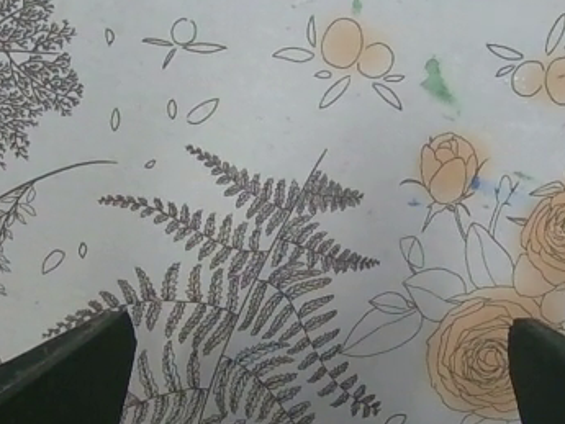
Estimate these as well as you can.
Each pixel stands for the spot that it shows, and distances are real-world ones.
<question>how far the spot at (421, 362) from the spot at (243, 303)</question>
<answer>Approximately 55 millimetres.</answer>
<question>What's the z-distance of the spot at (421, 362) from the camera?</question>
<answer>Approximately 183 millimetres.</answer>
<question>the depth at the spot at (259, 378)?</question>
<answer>Approximately 186 millimetres.</answer>
